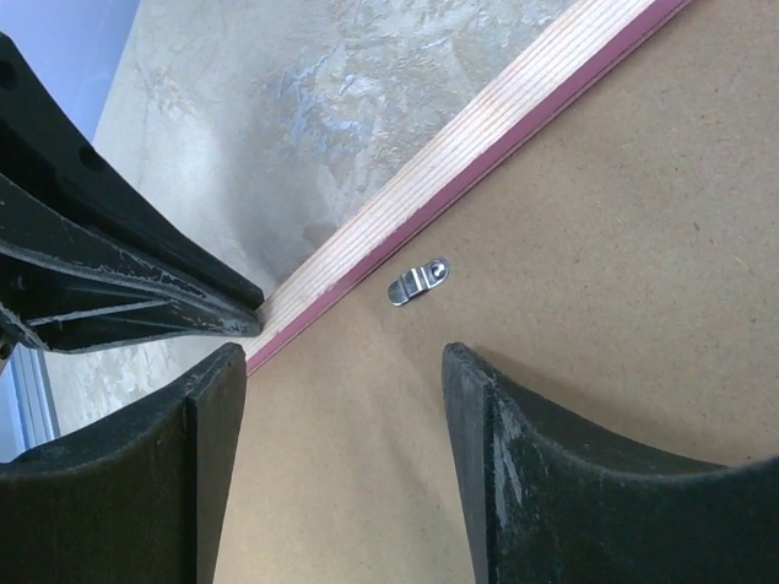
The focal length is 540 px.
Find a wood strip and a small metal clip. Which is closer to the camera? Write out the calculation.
Wood strip: at (609, 22), depth: about 12.3 cm
Small metal clip: at (425, 277), depth: about 16.4 cm
Depths: 12.3 < 16.4
Closer: wood strip
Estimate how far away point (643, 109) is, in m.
0.124
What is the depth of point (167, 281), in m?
0.179
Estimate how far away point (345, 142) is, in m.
0.207
